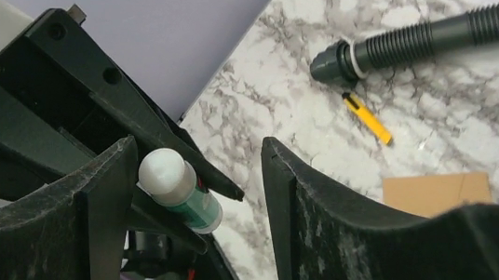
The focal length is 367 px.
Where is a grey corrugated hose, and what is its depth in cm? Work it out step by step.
Position in the image: (414, 42)
Edge pixels: (406, 27), (414, 63)
Apparent size = √((414 - 406)² + (63 - 27)²) = 37 px
Real size ≈ 4.8 cm
Distance = focal length × real size / apparent size = 367 × 4.8 / 37 = 47.6 cm
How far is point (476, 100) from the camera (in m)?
0.426
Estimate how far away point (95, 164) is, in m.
0.113
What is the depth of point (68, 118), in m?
0.187
